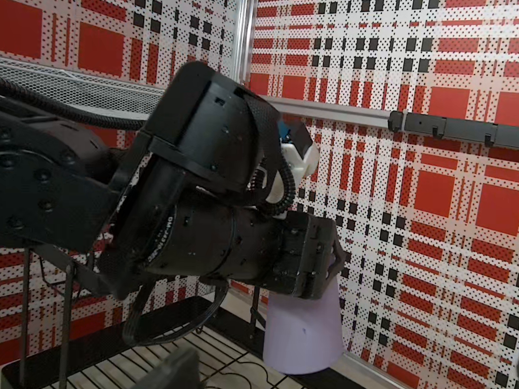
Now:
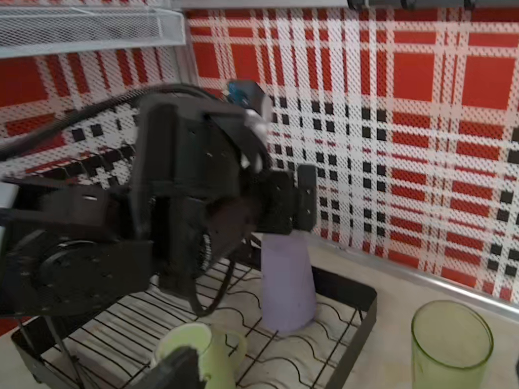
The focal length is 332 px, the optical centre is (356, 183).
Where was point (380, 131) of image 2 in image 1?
[398, 236]
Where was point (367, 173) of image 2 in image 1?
[379, 275]
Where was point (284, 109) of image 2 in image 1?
[311, 202]
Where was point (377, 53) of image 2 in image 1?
[404, 168]
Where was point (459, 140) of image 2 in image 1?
[470, 257]
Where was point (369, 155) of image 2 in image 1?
[383, 258]
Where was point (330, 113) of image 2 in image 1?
[353, 213]
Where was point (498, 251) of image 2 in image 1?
[503, 382]
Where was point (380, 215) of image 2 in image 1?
[385, 322]
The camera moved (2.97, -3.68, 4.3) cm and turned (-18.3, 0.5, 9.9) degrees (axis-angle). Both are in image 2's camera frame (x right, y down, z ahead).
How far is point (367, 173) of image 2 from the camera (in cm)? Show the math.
Same point in image 1: (379, 275)
Lens distortion: small, but non-square pixels can throw off triangulation
Estimated depth ≈ 66.3 cm
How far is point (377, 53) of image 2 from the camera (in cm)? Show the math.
Same point in image 1: (404, 168)
Lens distortion: small, but non-square pixels can throw off triangulation
Estimated depth ≈ 55.2 cm
